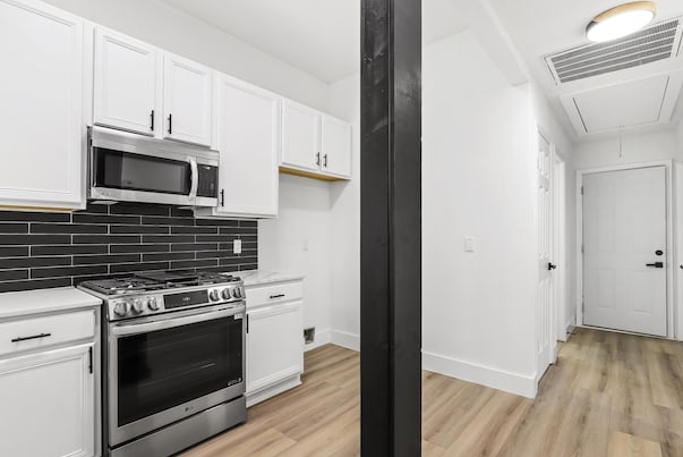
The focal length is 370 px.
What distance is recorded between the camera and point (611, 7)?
2.14m

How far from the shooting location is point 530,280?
9.06 ft

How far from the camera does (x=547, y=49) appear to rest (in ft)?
8.42

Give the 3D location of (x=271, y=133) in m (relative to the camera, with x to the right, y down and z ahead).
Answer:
(-0.56, -0.75, 2.91)

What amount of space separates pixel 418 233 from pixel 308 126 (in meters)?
2.41

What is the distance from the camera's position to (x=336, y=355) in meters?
3.58

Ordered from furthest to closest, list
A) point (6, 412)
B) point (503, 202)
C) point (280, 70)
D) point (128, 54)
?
point (280, 70) → point (503, 202) → point (128, 54) → point (6, 412)

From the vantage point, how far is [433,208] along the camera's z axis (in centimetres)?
325

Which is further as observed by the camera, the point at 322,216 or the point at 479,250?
the point at 322,216

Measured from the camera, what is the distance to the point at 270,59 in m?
3.43

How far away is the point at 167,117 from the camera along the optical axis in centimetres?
229

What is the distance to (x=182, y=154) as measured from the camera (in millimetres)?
2326

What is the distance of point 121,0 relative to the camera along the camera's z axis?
2428mm

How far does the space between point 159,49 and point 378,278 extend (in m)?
2.15

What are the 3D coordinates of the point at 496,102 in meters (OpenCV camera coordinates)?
(1.22, -0.99, 2.93)

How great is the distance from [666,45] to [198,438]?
382 centimetres

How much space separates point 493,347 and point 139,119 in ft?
9.66

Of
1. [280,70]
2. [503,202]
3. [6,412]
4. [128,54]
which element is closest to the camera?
[6,412]

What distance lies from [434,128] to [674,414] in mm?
2647

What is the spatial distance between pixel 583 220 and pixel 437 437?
3.94 m

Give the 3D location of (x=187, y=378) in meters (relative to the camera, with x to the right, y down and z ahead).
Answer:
(-0.86, 0.84, 2.05)

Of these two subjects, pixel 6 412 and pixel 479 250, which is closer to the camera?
pixel 6 412

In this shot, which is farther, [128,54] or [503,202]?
[503,202]
